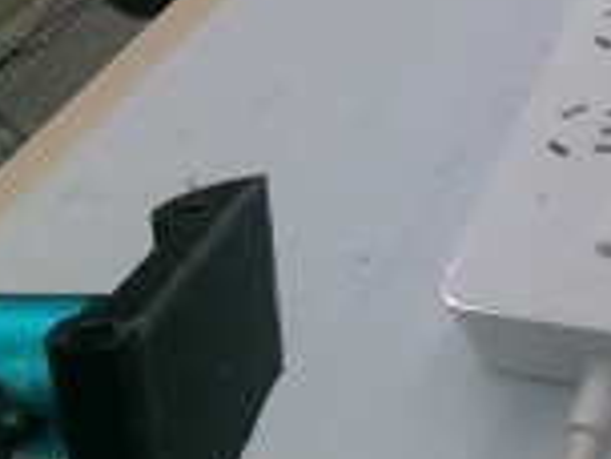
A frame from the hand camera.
What's the camera's distance to the spot at pixel (x=247, y=219)? No need to be exact. Answer: 10 cm.
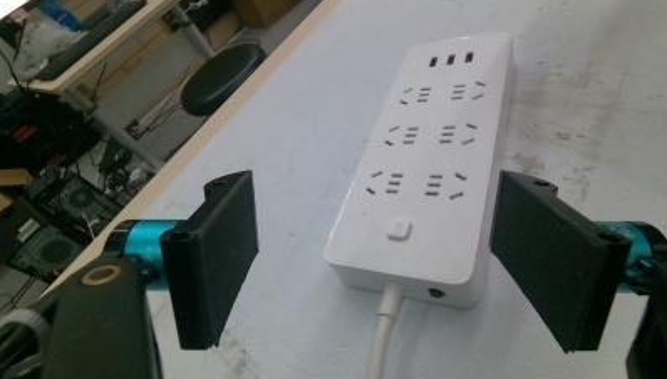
What's the camera's distance to the spot at pixel (x=171, y=98)? No need to be exact. Answer: 234 cm.
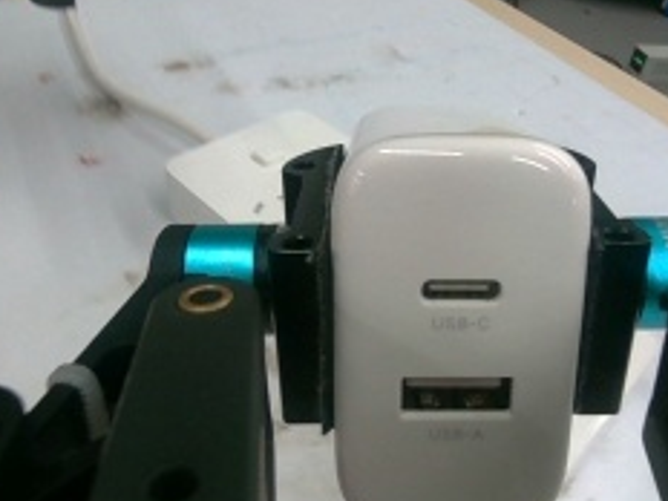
What's the camera's distance to the spot at pixel (x=24, y=79)? No need to be exact. Answer: 39 cm.
